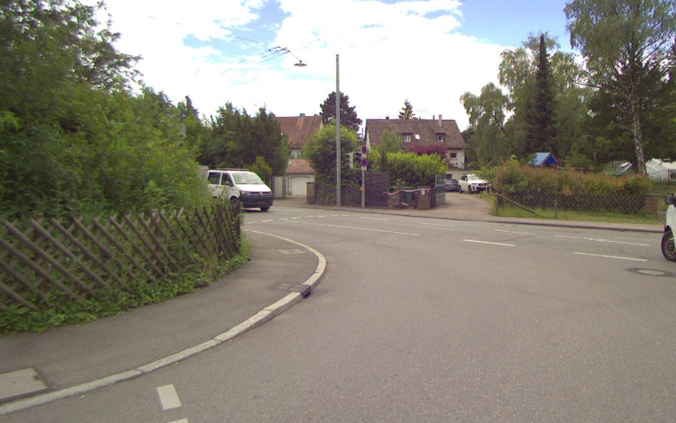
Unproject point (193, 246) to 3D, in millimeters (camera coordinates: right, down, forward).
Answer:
(-2140, 492, 7185)

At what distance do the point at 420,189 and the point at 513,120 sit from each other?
89.2 feet

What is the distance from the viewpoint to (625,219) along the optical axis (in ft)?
60.7

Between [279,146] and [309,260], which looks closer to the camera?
[309,260]

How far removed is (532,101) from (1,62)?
44.7m

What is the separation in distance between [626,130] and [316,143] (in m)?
19.8

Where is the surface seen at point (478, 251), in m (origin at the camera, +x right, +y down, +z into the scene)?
(3.15, 0.85, 10.18)

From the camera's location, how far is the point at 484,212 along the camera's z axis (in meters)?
21.1

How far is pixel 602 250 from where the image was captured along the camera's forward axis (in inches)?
412

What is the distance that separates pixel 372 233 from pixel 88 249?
8.45 metres

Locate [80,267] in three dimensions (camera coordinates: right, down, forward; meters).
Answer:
(-2.84, 0.58, 5.46)

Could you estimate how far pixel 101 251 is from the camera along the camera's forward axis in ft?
18.7

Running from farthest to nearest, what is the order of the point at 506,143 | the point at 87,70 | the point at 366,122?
the point at 366,122 → the point at 506,143 → the point at 87,70

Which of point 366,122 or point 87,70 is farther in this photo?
point 366,122

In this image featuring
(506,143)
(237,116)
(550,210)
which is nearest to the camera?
(550,210)

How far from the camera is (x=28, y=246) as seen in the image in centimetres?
505

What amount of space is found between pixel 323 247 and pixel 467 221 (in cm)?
822

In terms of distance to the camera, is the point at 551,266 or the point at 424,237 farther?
the point at 424,237

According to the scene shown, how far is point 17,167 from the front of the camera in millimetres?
6035

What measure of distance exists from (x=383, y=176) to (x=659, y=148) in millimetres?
18904

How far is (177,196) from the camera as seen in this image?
27.4ft

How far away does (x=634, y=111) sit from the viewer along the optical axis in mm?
27475

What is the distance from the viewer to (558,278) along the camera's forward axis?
7.32m
